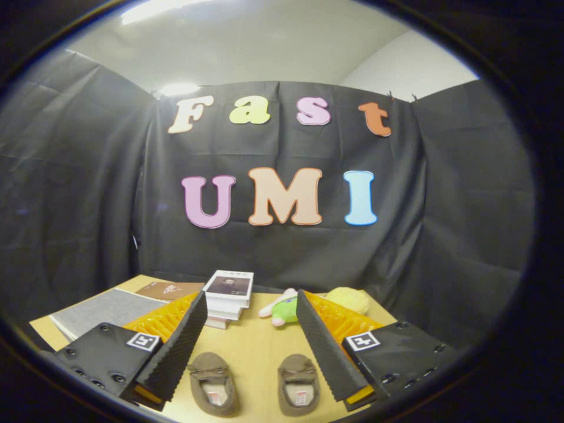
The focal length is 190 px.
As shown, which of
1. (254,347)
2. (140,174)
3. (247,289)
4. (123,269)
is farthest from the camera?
(140,174)

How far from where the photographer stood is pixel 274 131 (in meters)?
0.95

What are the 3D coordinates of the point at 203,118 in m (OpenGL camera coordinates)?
(-0.438, 0.632, -0.940)

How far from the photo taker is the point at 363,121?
96.7 cm

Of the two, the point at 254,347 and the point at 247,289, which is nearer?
the point at 254,347

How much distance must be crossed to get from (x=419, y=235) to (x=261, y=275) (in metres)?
0.96

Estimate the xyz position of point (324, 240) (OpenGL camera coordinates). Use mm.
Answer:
(214, -165, -945)

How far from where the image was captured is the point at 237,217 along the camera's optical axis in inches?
37.01

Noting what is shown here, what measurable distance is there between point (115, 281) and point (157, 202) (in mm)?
595

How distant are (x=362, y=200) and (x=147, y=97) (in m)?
1.51

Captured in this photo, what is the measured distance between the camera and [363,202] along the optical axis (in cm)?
95.5

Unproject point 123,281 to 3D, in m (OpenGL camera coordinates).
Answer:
(-0.901, -0.462, -0.753)

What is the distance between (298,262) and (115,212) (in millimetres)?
1034

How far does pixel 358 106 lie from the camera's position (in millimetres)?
972

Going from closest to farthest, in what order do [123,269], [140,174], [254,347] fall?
1. [254,347]
2. [123,269]
3. [140,174]

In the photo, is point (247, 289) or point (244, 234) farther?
point (244, 234)

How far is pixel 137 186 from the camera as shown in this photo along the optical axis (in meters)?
0.89

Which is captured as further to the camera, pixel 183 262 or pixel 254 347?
pixel 183 262

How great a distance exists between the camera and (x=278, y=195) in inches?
37.24

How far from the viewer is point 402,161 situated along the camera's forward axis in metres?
0.95

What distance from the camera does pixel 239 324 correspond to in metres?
0.52

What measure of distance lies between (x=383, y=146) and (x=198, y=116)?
1.10 metres

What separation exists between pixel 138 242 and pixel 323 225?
1053 millimetres
